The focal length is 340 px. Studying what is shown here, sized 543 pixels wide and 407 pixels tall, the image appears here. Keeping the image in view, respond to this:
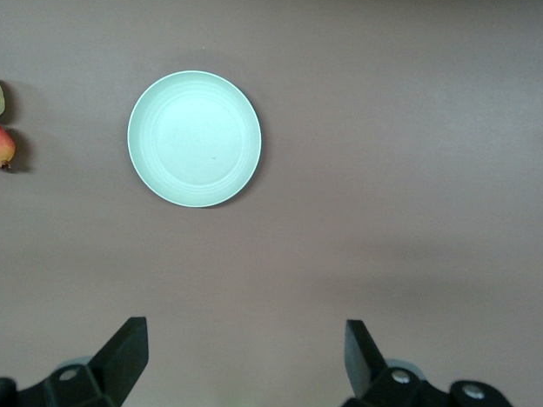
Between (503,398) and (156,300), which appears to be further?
(156,300)

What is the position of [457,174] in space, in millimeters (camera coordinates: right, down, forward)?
(325, -51, 584)

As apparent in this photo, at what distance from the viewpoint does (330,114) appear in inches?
22.71

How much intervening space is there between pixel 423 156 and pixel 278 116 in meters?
0.26

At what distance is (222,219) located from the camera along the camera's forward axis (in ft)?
2.00

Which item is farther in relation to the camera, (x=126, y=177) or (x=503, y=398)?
(x=126, y=177)

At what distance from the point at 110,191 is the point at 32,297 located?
26.9 cm

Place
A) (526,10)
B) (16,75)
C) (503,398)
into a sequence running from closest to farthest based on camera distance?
(503,398) → (526,10) → (16,75)

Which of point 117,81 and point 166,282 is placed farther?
point 166,282

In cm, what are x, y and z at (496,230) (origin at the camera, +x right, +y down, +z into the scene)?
(40.2, 4.9, 59.6)

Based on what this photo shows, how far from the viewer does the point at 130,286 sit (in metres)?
0.64

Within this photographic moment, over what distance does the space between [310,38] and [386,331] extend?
54.4 cm

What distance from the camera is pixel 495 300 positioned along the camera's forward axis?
2.016 feet

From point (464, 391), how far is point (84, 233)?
66.4 cm

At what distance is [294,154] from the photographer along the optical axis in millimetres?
589

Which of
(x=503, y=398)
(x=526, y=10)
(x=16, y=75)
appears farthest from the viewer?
(x=16, y=75)

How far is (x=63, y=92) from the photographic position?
586 millimetres

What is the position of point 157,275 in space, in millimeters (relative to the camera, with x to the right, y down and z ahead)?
(-213, 135, 630)

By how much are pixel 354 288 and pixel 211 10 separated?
1.790ft

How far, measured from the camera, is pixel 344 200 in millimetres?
598

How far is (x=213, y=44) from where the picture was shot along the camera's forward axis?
22.28 inches

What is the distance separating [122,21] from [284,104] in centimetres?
30.9

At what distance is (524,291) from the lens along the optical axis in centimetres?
61.0
